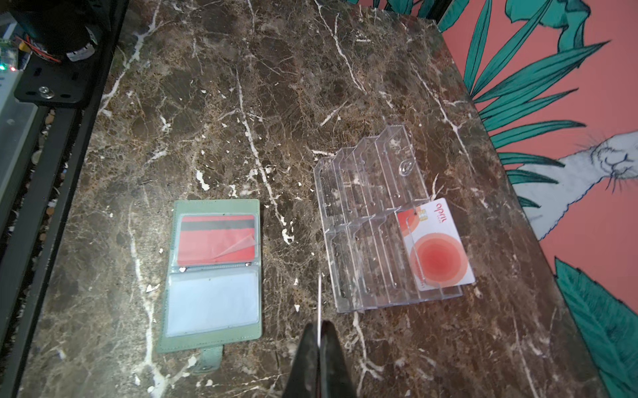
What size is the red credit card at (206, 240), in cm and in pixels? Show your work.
Physical size: about 8.7 cm
Edge pixels: (179, 241), (254, 239)
Apparent size = sqrt((254 - 179)^2 + (241 - 239)^2) = 75 px
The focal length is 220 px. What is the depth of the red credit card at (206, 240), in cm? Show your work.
Distance = focal length * physical size / apparent size = 220 * 8.7 / 75 = 25.5 cm
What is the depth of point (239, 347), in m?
0.249
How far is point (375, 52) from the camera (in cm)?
50.4
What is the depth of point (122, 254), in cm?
25.5
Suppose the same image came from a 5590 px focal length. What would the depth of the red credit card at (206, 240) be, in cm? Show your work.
Distance = focal length * physical size / apparent size = 5590 * 8.7 / 75 = 648.4 cm
